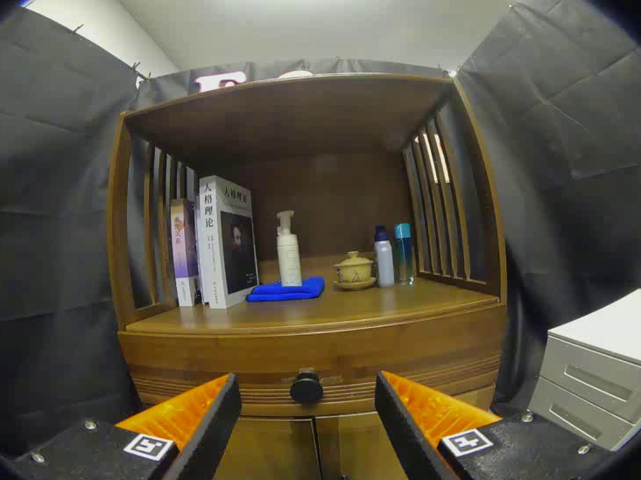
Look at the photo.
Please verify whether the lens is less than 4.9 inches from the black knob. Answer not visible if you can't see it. no
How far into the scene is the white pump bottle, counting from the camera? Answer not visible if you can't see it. roughly 21.5 inches
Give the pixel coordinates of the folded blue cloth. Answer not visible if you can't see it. (282, 293)
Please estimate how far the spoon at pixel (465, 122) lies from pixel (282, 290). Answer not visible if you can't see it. not visible
